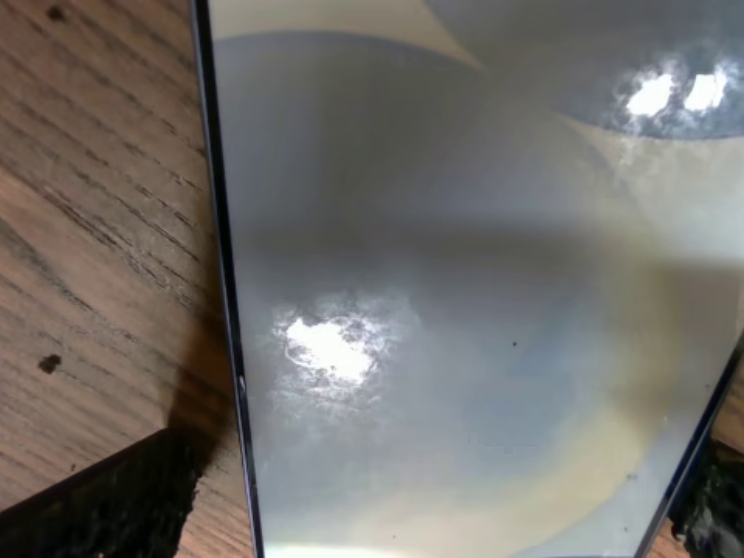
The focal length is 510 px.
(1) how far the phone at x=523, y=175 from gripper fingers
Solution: 5.6 cm
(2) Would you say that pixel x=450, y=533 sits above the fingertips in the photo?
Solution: no
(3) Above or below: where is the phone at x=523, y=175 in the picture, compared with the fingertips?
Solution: above
